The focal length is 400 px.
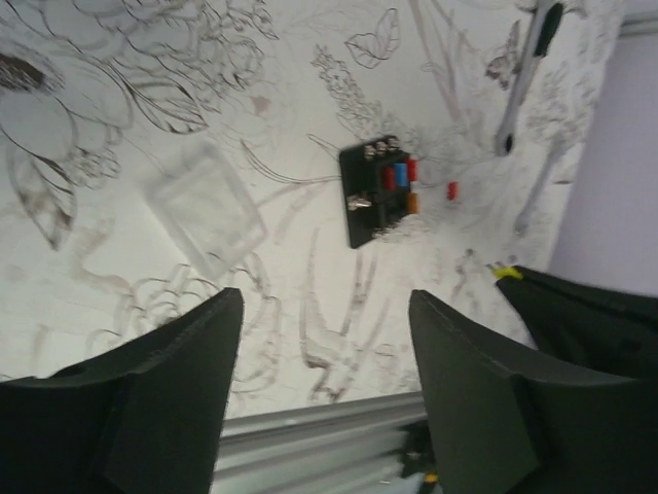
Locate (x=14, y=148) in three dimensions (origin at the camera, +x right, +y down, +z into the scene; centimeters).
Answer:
(-14.5, -4.6, 18.3)

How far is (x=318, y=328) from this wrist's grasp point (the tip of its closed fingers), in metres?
0.206

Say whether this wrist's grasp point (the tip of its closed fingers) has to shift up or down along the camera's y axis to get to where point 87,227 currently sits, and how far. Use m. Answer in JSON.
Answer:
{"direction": "up", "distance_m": 0.029}

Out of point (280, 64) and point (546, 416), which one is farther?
point (280, 64)

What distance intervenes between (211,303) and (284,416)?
0.253 metres

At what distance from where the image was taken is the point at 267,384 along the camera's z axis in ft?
1.059

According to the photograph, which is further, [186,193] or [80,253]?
[186,193]

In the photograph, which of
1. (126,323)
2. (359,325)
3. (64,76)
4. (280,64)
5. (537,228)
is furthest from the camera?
(537,228)

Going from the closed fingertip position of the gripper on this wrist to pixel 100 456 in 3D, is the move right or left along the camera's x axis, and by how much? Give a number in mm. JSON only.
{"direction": "left", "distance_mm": 29}

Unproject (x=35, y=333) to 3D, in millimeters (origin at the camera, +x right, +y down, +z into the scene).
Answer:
(-152, 44, 205)

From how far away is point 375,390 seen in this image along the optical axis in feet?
1.416

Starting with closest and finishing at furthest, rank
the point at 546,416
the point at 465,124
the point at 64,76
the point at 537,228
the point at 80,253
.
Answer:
the point at 546,416 < the point at 64,76 < the point at 80,253 < the point at 465,124 < the point at 537,228

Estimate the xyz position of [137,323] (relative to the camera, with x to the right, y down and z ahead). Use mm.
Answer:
(-115, 45, 240)

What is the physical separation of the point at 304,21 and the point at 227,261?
172 mm

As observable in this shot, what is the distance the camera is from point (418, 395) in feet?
1.634

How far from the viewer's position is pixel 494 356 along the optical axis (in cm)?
8.2

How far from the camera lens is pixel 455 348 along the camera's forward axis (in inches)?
3.75

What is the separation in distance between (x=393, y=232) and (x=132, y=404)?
0.341m

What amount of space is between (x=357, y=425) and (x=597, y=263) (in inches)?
21.68

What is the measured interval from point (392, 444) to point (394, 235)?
259 millimetres

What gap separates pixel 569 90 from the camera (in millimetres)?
619

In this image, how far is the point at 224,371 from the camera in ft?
0.411

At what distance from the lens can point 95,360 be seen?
0.268ft

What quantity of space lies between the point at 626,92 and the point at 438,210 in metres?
0.552

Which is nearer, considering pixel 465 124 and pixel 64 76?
pixel 64 76

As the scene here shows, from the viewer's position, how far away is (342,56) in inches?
11.89

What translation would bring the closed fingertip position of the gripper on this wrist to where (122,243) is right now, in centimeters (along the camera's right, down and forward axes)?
(-11.0, -2.1, 7.5)
